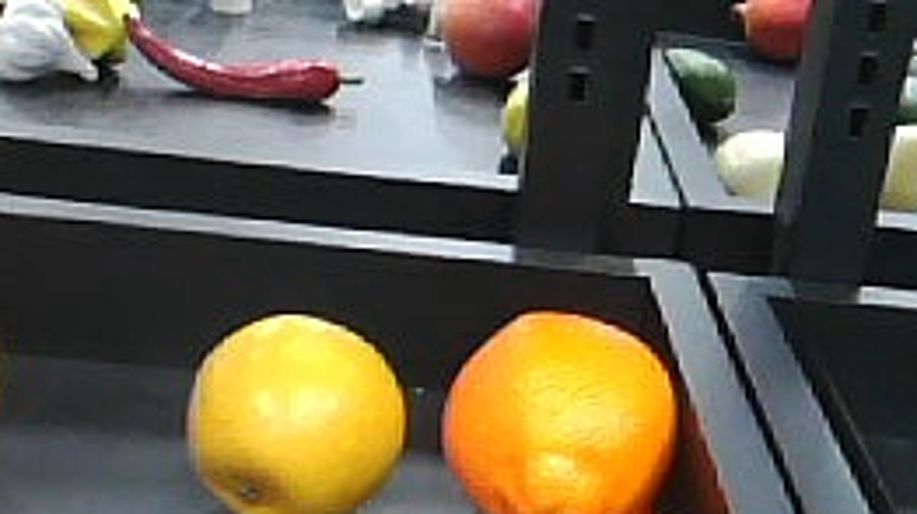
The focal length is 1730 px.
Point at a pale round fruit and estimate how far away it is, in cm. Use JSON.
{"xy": [292, 407], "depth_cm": 64.2}
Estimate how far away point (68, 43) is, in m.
1.16
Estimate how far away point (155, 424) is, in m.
0.76
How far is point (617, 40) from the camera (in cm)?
80.4
